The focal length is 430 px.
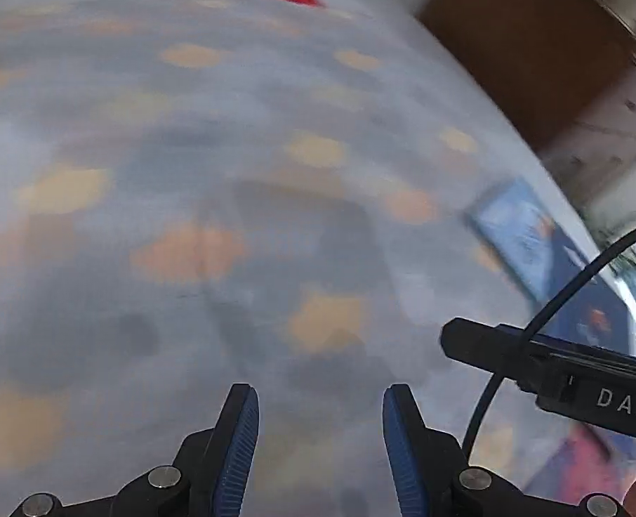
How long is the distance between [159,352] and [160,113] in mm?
182

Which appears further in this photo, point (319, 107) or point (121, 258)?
point (319, 107)

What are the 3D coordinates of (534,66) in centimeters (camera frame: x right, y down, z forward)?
(33.5, -30.3, 56.4)

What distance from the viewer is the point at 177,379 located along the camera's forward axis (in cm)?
20.9

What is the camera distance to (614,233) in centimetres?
153.4

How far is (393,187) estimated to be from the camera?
1.176 ft

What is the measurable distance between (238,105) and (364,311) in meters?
0.195

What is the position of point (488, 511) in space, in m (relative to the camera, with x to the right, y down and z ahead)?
(0.031, 0.045, 0.063)

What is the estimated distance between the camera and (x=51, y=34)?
0.298 meters

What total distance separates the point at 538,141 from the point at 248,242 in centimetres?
53.7

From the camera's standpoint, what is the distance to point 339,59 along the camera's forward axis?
44.4cm

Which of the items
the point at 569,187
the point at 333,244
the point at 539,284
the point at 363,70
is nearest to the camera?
the point at 333,244

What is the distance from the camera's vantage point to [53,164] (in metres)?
0.237

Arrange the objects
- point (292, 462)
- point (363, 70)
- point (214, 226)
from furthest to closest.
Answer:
point (363, 70) > point (214, 226) > point (292, 462)

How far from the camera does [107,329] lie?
205mm

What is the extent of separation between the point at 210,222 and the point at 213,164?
50 millimetres

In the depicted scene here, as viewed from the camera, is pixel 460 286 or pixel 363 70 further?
pixel 363 70

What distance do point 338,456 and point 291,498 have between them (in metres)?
0.037

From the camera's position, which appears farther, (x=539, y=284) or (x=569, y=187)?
(x=569, y=187)

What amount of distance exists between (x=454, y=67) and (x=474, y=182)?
0.278 metres

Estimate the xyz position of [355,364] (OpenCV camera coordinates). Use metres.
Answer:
(0.023, 0.065, 0.258)

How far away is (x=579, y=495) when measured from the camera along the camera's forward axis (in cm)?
27.6

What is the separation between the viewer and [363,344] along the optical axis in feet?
0.879
